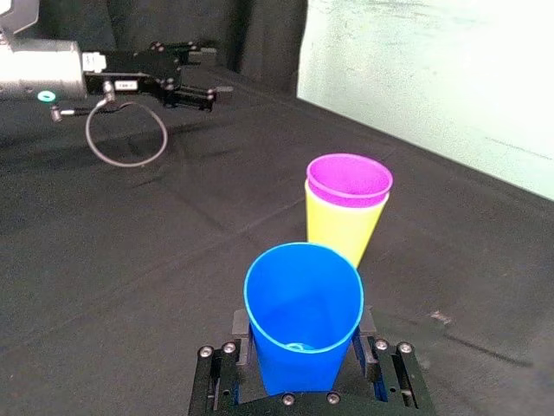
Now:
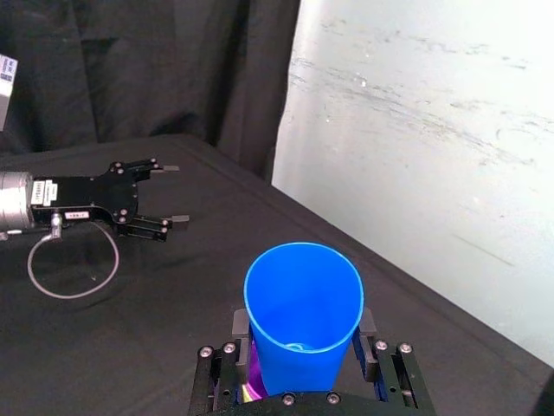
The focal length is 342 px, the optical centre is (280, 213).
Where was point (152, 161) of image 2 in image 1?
[190, 44]
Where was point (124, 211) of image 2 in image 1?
[170, 80]
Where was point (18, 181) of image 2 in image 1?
[70, 46]
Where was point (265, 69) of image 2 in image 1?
out of view
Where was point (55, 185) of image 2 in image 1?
[103, 57]
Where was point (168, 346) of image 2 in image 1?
[221, 208]
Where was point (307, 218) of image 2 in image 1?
[339, 120]
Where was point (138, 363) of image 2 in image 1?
[196, 220]
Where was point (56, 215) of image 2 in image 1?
[107, 83]
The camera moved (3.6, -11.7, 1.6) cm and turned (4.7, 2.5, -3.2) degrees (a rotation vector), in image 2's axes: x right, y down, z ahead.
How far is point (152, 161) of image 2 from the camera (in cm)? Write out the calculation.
Match in image 1: (190, 44)
Lens distortion: small
Corrected for the turn = (190, 44) rotated by (-4.7, -2.5, 3.2) degrees = (186, 71)
Shift in y = 71 - 161 = -90 px
Pixels from centre = 71 - 213 = -142 px
Depth = (focal length · move down - pixels from centre · move ahead) / shift = (342 · (-11.7) - (-142) · 1.6) / (-90) = (-4001.4 - (-227.2)) / (-90) = -3774.2 / (-90) = 41.9 cm
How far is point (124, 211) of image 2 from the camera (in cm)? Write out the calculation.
Match in image 1: (170, 80)
Lens distortion: small
Corrected for the turn = (170, 80) rotated by (-4.7, -2.5, 3.2) degrees = (163, 104)
Shift in y = 104 - 211 = -107 px
Pixels from centre = 104 - 213 = -109 px
Depth = (focal length · move down - pixels from centre · move ahead) / shift = (342 · (-11.7) - (-109) · 1.6) / (-107) = (-4001.4 - (-174.4)) / (-107) = -3827 / (-107) = 35.8 cm
